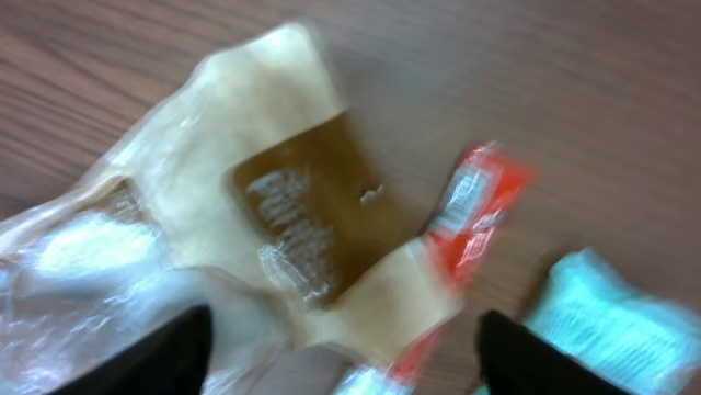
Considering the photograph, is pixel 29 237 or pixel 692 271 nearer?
pixel 29 237

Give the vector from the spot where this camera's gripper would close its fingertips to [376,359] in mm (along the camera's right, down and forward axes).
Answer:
(16, 55, 100)

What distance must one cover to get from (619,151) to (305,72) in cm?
16.2

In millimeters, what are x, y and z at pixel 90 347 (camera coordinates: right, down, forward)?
(-130, 76, 178)

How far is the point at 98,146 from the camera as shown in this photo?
161 millimetres

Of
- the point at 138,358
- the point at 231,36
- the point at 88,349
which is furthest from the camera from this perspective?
the point at 88,349

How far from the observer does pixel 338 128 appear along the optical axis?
0.17 m

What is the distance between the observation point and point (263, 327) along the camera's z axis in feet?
0.59

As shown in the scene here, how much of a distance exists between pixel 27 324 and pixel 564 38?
295 millimetres

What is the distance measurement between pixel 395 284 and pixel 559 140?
109 millimetres

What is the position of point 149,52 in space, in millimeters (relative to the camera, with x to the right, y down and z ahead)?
(-87, -63, 154)

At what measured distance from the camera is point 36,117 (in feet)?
0.51

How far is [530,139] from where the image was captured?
0.17m

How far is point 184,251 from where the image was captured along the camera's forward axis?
0.17 m

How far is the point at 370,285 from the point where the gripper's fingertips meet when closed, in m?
0.09

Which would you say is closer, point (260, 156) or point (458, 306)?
point (260, 156)

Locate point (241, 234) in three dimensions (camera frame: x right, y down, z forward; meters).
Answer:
(-0.049, 0.018, 0.165)

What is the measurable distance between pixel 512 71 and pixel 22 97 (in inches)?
8.71

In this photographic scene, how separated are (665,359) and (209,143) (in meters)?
0.24

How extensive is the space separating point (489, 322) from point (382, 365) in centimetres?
12.7

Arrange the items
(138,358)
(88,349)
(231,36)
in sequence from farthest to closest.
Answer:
(88,349)
(231,36)
(138,358)

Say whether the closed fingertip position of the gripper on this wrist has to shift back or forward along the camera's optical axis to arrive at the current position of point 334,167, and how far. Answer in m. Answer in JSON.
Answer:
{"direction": "forward", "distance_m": 0.072}

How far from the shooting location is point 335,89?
16.4 centimetres

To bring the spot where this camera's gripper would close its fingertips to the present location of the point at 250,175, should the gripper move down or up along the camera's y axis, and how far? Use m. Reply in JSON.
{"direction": "up", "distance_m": 0.044}

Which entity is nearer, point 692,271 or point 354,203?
point 354,203

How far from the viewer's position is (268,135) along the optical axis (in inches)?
6.24

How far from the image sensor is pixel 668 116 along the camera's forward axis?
178 millimetres
